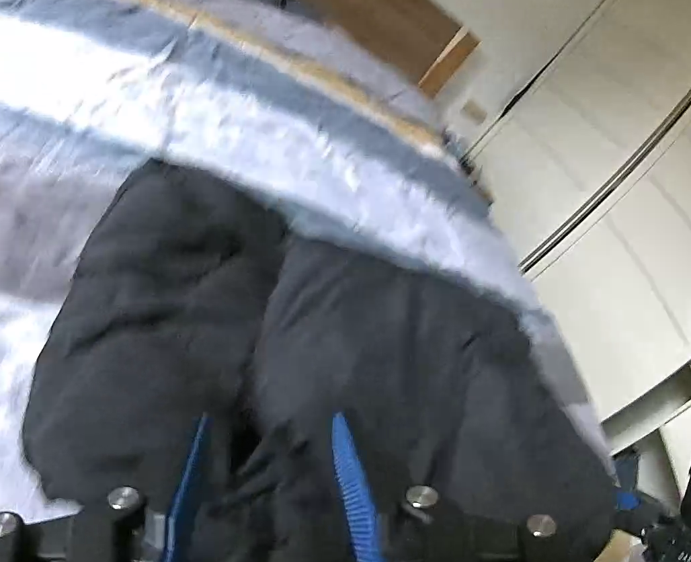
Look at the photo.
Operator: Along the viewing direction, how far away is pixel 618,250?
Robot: Looks like 151.7 centimeters.
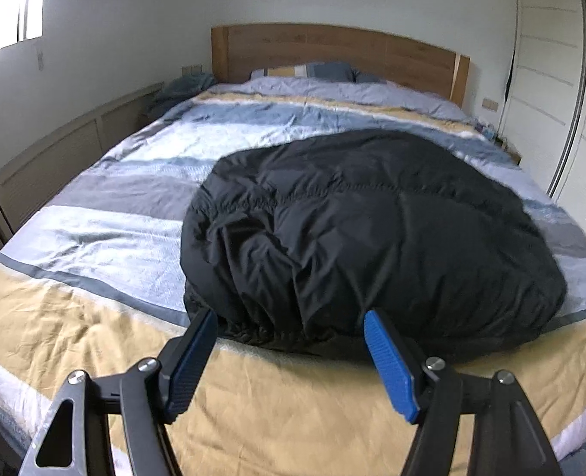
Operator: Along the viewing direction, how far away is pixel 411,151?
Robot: Looks like 33.0 centimeters.
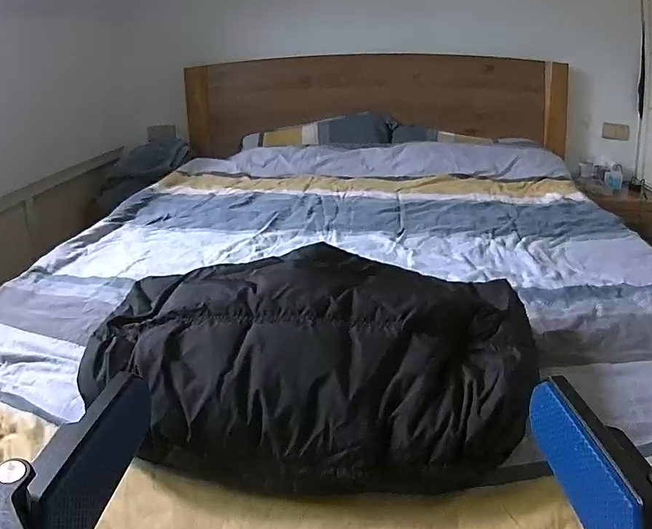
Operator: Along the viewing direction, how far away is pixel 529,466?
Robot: Looks like 44.1 centimeters.
